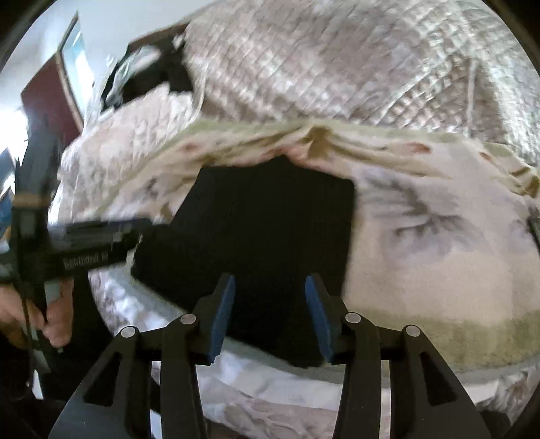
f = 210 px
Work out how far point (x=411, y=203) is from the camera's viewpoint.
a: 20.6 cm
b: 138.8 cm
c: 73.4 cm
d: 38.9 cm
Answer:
a
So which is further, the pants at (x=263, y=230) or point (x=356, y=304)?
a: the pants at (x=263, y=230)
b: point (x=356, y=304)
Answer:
a
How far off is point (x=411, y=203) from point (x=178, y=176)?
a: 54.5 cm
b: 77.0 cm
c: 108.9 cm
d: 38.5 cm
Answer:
d
